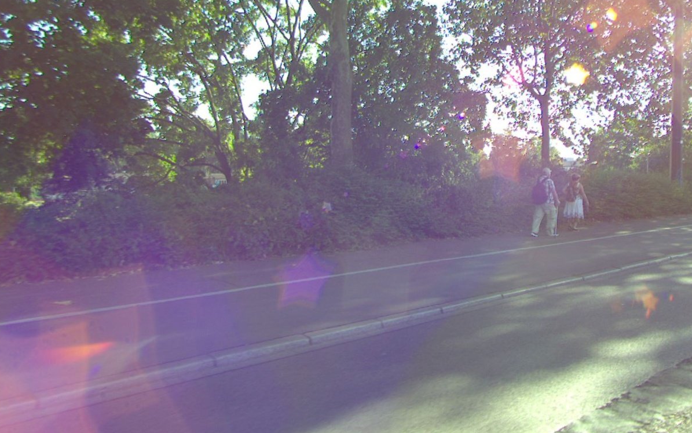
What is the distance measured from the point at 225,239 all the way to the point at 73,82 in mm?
3449

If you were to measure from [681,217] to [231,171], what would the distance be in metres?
15.4

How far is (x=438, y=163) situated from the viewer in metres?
14.8

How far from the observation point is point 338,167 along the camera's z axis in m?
12.4

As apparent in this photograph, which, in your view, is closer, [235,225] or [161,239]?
[161,239]

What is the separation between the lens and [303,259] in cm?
954

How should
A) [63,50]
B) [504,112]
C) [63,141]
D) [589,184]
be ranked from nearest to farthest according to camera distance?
[63,50]
[63,141]
[589,184]
[504,112]

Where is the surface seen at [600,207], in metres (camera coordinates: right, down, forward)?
(7.71, -0.28, 17.16)

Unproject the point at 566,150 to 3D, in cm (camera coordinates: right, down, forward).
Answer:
(706, -203, 1810)

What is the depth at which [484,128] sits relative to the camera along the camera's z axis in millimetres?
19877

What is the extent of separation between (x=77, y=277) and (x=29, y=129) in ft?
16.0

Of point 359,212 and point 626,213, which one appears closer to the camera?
point 359,212

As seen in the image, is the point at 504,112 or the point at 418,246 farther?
the point at 504,112

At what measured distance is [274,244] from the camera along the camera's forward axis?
33.7 ft

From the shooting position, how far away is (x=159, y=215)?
9.27 metres

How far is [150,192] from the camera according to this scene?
998cm

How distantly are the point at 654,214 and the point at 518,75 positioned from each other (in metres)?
6.79

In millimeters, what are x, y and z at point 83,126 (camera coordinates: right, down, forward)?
(-4897, -1628, 10825)

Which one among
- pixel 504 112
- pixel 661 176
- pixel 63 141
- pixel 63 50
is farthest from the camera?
pixel 661 176

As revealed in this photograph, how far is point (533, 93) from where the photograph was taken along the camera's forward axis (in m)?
21.3

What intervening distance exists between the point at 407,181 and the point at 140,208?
19.1ft

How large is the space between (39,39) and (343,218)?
585 cm

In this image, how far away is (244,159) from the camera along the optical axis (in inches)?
697
